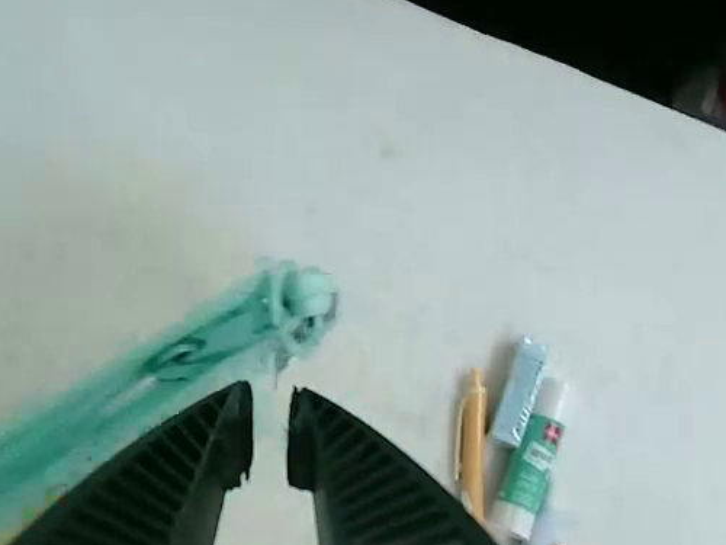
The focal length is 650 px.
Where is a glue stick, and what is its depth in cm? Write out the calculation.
Location: (524, 490)
Edge pixels: (507, 531), (565, 385)
Span in the image = √((565 - 507)² + (531 - 385)²) = 157 px
Actual span ≈ 8.3 cm
Distance from the camera = focal length × actual span / span in the image = 650 × 8.3 / 157 = 34.4 cm
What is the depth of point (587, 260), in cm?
37.0
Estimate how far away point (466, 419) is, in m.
0.335
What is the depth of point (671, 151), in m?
0.391
